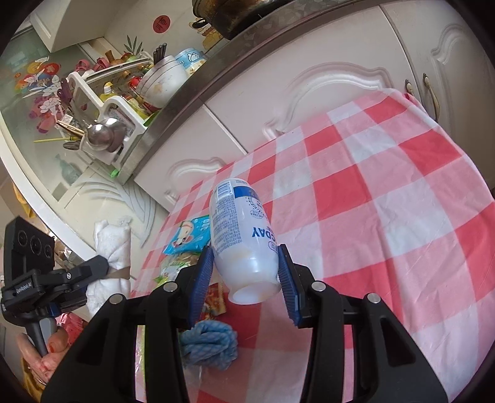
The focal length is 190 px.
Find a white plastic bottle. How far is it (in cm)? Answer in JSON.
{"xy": [243, 238], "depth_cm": 10.2}
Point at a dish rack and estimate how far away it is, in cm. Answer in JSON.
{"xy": [98, 107], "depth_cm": 36.7}
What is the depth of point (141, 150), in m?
0.446
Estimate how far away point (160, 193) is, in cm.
59.2
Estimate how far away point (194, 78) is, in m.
0.284
